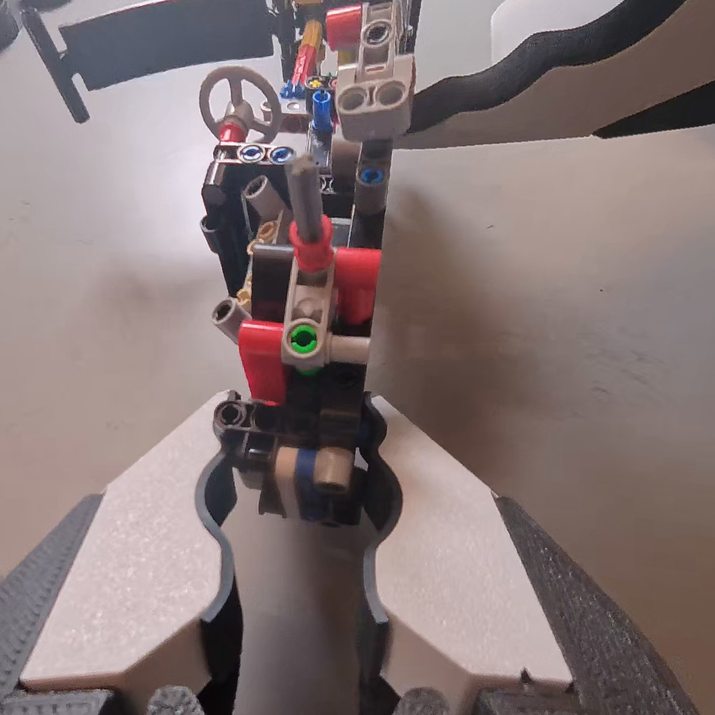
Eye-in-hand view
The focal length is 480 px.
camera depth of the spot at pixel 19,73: 33.1 cm.
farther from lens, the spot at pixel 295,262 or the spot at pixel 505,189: The spot at pixel 505,189.
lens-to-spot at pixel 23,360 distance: 20.7 cm.
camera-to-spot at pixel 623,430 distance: 19.8 cm.
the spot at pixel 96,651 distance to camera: 5.6 cm.
